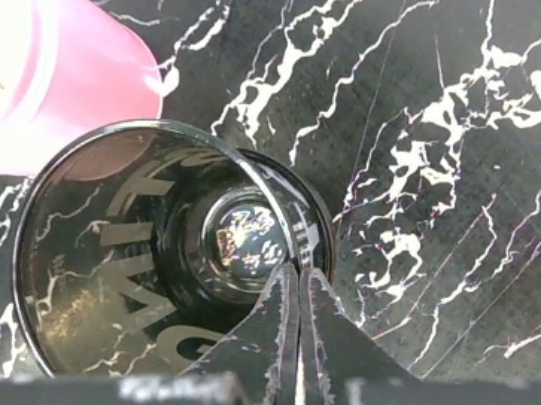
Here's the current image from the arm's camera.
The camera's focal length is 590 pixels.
proximity winner the point at column 239, row 355 vs the point at column 109, row 43: point at column 239, row 355
depth at the point at column 486, row 236 (millimeters): 353
nearer to lens (the point at column 103, row 276 / the point at column 152, row 110): point at column 103, row 276
